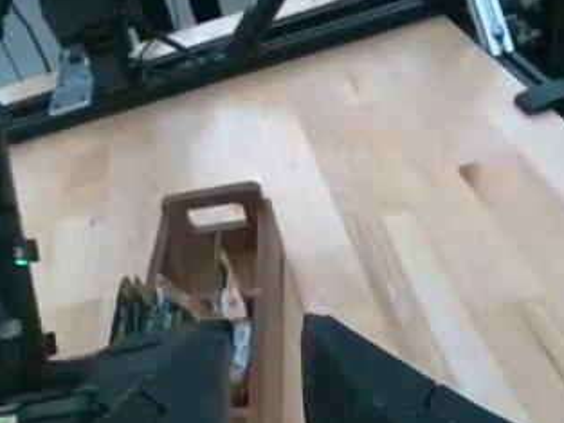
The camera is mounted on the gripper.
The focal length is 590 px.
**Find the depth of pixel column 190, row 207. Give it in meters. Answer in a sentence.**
The scene depth at pixel column 190, row 207 is 0.38 m.

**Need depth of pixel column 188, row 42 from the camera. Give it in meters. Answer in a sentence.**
The image puts pixel column 188, row 42 at a depth of 0.73 m.

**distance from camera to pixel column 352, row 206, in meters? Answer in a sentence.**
Pixel column 352, row 206 has a depth from the camera of 0.45 m.

